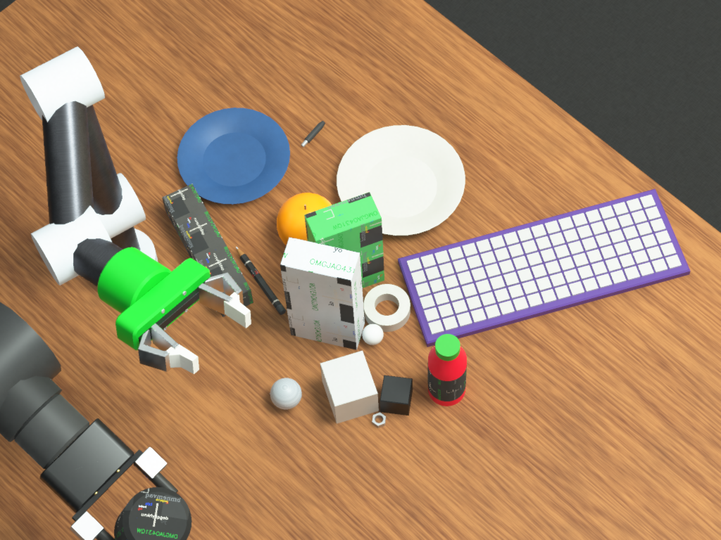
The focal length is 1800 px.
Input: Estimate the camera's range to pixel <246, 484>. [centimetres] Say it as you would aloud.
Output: two hundred twenty-four centimetres
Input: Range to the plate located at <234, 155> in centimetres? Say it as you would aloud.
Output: two hundred forty-six centimetres
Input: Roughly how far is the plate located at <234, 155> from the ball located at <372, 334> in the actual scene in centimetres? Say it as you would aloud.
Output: thirty-four centimetres
